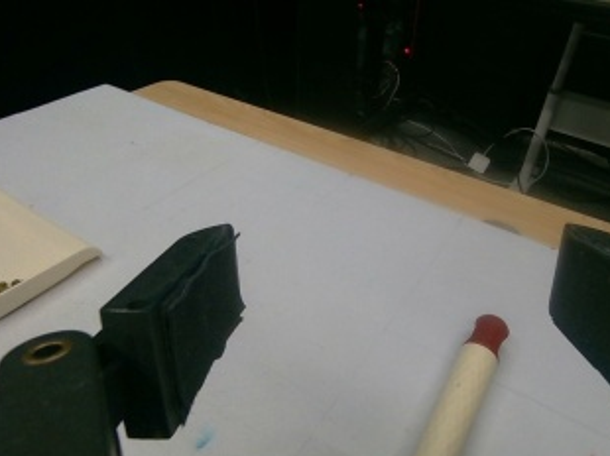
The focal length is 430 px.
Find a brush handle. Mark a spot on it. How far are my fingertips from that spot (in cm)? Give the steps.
Where the fingertips would meet: at (395, 260), depth ≈ 11.2 cm
Brush handle: at (459, 399), depth ≈ 22.9 cm
Forward = object depth − fingertip depth = 22.9 − 11.2 = 11.7 cm
Right of the fingertips ≈ 4.4 cm
Down from the fingertips ≈ 8.2 cm
Total distance = √(forward² + right² + down²) = √(11.7² + 4.4² + 8.2²) = 14.9 cm
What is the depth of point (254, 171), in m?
0.428
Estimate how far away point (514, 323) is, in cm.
29.8
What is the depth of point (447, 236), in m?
0.366
